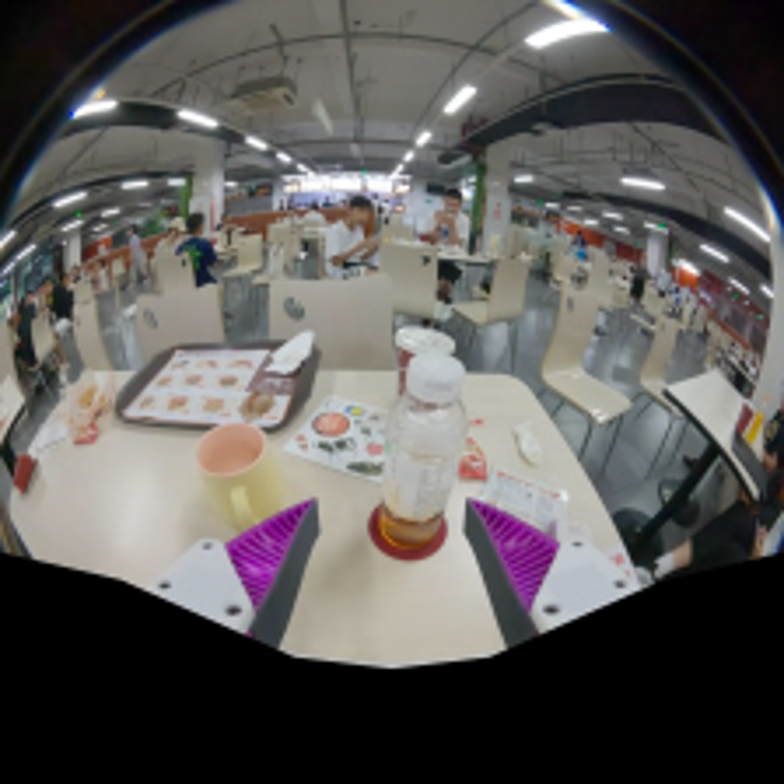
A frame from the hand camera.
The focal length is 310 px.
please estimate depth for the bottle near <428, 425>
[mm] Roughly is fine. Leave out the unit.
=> 215
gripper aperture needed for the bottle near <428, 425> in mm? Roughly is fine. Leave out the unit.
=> 57
